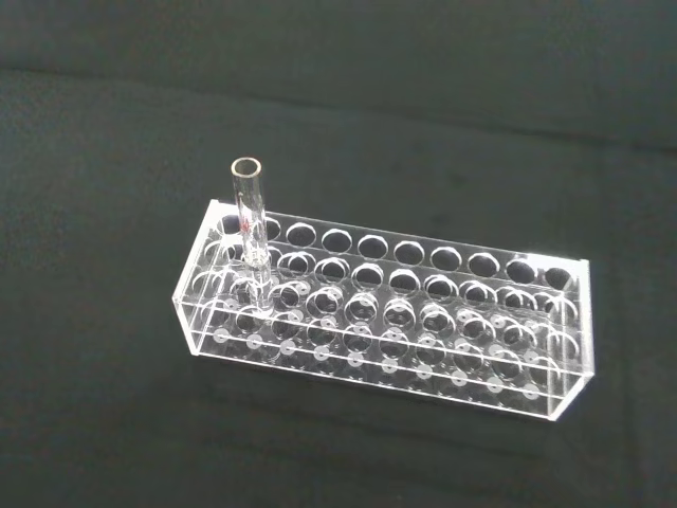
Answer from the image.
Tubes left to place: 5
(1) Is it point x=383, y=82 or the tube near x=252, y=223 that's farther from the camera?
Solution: Point x=383, y=82.
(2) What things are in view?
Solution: A transparent test tube, a clear rack with round holes, and a dark cloth-like surface.
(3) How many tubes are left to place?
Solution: 5 tubes
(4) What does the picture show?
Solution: A clear rack with rows of round holes sits on a dark surface, holding a single transparent tube near its left end.
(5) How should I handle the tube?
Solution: Grip it gently near the top and lift it straight up, since it looks like fragile glass.
